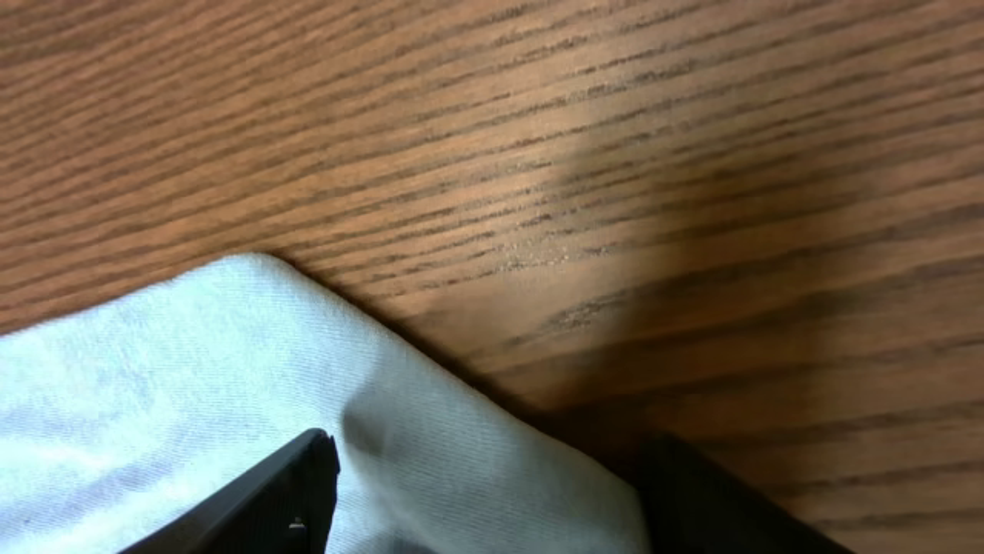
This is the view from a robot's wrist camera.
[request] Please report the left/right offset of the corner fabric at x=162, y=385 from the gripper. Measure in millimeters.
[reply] left by 83 mm
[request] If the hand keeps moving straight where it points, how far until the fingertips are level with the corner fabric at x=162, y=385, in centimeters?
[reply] 3.1 cm
